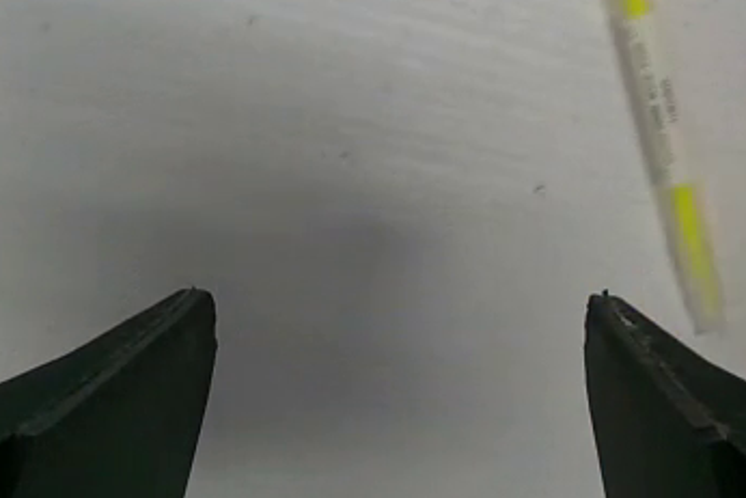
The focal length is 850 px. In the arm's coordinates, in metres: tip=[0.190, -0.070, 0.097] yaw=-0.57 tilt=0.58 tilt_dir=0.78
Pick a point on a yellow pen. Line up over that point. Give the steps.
Yellow pen: at (637, 59)
Spot straight below the gripper: (364, 181)
Gap right in the image ≈ 0.073 m
Gap up in the image ≈ 0.033 m
Image right, in the arm's axes = (cos(yaw), sin(yaw)) = (cos(-0.57), sin(-0.57)) = (0.842, -0.540)
Image up, in the arm's axes = (-sin(yaw), cos(yaw)) = (0.540, 0.842)
Move = gap right · image right + gap up · image up = 0.073 · (0.842, -0.540) + 0.033 · (0.540, 0.842) = (0.079, -0.012) m
New position = tip + move = (0.190, -0.070) + (0.079, -0.012) = (0.269, -0.082) m
Distance to move = √(0.079² + (-0.012)²) = 0.080 m
Lined up already (within 0.02 m)? 0.080 ≥ 0.02, so no
